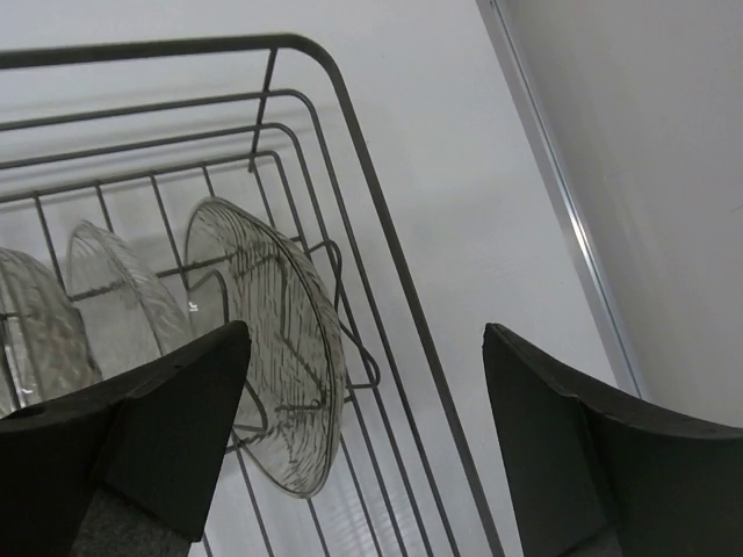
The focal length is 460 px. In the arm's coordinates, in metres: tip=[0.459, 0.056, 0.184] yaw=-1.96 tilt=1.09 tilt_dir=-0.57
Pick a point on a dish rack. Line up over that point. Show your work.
Dish rack: pixel (194, 157)
Where the gripper would land: (327, 341)
Offset right in the image ≈ -0.071 m
Offset up in the image ≈ 0.124 m
Image right, in the arm's axes = (cos(yaw), sin(yaw)) = (cos(-1.96), sin(-1.96)) = (-0.379, -0.925)
Image up, in the arm's axes = (-sin(yaw), cos(yaw)) = (0.925, -0.379)
Move = offset right * image right + offset up * image up = -0.071 * (-0.379, -0.925) + 0.124 * (0.925, -0.379) = (0.142, 0.019) m
Goal = tip + move = (0.459, 0.056) + (0.142, 0.019) = (0.601, 0.075) m
Length of the move = sqrt(0.142^2 + 0.019^2) = 0.143 m
Lined up to begin with (within 0.02 m)? 0.143 >= 0.02, so no
